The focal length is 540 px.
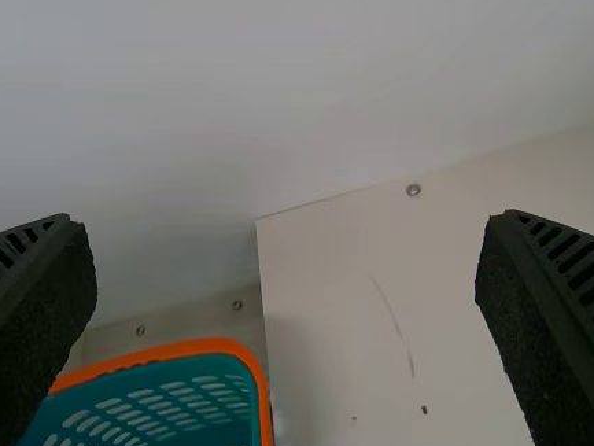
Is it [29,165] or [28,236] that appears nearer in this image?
[28,236]

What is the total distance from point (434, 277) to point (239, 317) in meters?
0.273

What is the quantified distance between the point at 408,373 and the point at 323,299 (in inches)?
4.06

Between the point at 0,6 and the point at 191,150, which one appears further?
the point at 191,150

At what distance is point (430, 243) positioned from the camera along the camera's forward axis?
1.641ft

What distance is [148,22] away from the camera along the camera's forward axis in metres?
0.365

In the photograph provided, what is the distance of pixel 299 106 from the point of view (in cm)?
44.5

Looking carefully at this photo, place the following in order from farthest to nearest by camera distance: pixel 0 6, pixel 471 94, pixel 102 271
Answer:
pixel 102 271 > pixel 471 94 > pixel 0 6

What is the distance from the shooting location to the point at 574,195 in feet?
1.562

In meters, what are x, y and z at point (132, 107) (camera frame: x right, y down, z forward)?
(-0.131, -0.093, 0.429)

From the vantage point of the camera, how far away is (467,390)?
432mm

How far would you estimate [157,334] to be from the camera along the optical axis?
69.3 centimetres

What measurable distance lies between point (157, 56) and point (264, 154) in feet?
0.451

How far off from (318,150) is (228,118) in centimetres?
9.2

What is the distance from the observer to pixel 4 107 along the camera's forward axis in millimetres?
418

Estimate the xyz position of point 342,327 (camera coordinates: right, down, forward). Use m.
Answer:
(0.041, 0.093, 0.490)

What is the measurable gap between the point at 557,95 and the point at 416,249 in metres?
0.189

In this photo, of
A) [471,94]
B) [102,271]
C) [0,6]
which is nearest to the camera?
[0,6]

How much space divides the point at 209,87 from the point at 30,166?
18.3 centimetres

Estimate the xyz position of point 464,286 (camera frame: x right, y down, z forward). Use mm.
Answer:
(148, 55, 471)

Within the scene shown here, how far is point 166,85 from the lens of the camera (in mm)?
413

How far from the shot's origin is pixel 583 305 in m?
0.083
